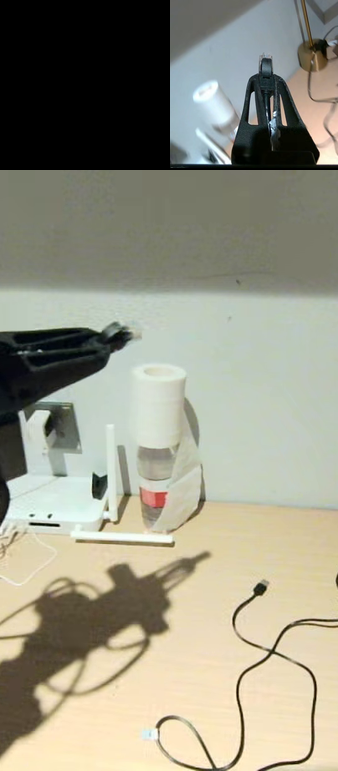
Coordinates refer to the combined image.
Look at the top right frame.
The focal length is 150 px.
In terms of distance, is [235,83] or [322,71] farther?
[322,71]

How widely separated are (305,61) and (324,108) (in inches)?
8.97

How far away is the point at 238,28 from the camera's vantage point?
0.458 meters

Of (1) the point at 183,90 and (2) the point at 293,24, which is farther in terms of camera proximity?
(2) the point at 293,24

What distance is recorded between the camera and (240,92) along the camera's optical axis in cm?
52.3

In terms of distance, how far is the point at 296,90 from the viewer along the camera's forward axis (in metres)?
0.658

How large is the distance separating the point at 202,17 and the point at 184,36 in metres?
0.067

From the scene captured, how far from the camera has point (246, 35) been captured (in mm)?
483

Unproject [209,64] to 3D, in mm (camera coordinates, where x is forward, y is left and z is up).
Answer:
(429, 129, 55)

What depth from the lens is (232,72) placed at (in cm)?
48.3

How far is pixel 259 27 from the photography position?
1.666 feet

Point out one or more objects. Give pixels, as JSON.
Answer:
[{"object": "black cable", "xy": [267, 104]}]

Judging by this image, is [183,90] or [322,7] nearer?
[183,90]

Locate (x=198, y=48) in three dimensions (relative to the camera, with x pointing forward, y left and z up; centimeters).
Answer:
(40.0, 14.9, 9.5)

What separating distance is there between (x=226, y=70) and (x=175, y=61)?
0.485 feet

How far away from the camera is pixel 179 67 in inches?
15.11

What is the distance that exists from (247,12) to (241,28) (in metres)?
0.054

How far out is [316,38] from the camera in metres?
0.731
